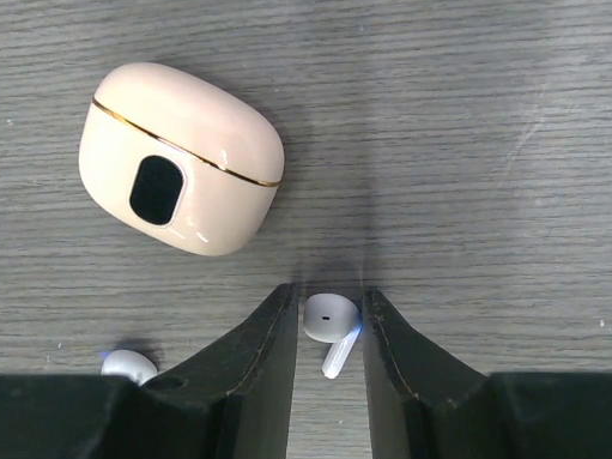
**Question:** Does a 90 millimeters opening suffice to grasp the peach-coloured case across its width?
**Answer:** Yes

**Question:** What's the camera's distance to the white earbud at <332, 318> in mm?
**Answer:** About 146 millimeters

